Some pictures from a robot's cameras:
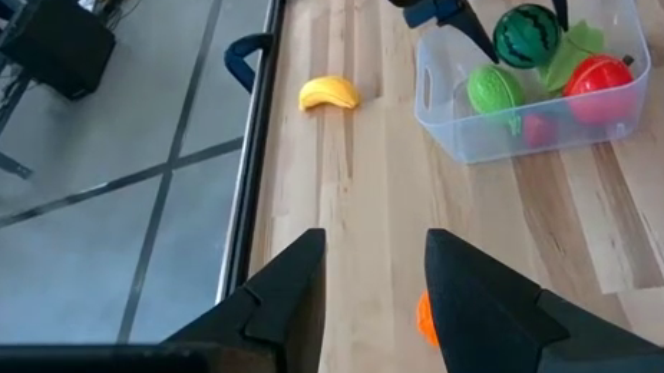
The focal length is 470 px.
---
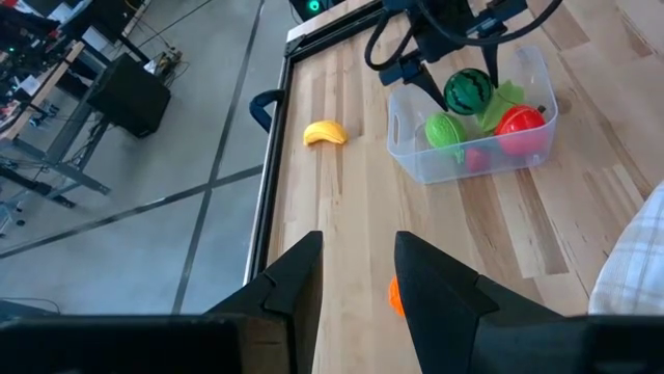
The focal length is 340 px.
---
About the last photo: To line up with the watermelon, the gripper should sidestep right.
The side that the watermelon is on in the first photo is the right.
